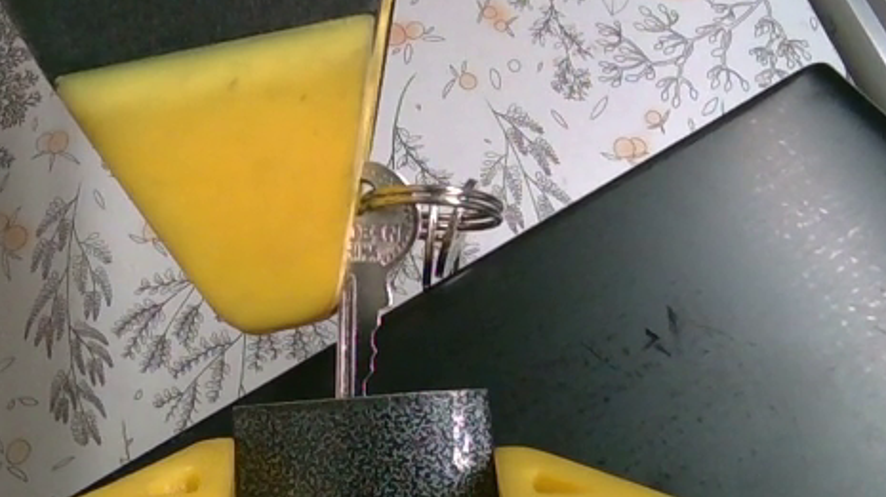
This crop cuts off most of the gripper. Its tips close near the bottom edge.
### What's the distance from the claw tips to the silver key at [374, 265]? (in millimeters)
27 millimetres

